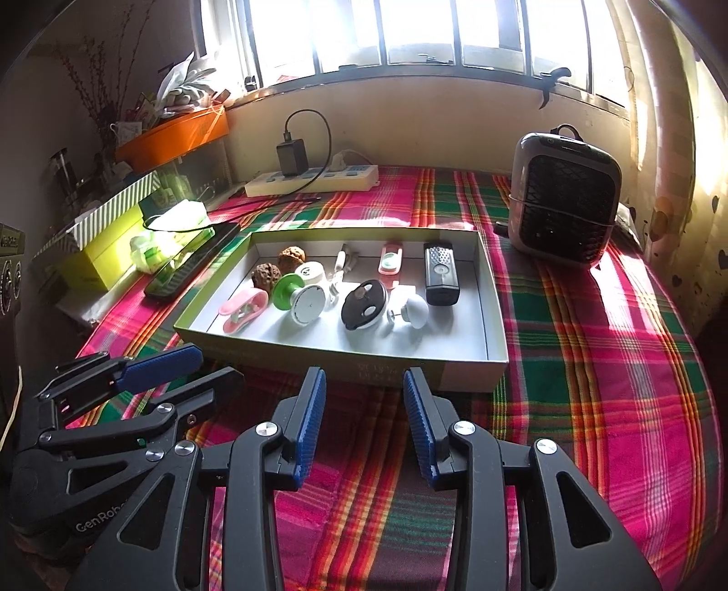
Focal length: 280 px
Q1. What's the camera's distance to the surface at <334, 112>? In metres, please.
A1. 0.473 metres

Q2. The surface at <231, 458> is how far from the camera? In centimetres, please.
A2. 6.4 centimetres

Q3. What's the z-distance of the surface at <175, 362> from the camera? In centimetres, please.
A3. 13.7 centimetres

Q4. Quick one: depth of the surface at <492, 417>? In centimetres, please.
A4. 15.3 centimetres

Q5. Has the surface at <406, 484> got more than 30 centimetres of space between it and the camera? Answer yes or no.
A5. No

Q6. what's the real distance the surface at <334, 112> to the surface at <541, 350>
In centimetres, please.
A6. 55.4 centimetres

